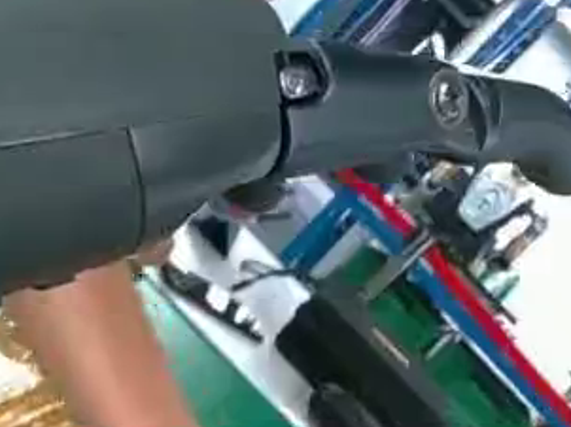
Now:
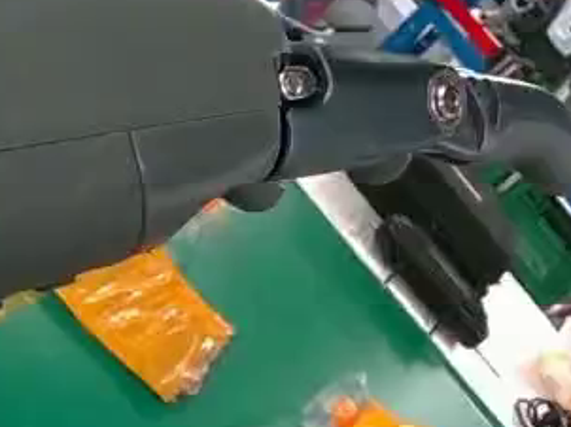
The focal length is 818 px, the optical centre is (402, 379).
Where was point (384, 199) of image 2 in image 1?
[314, 367]
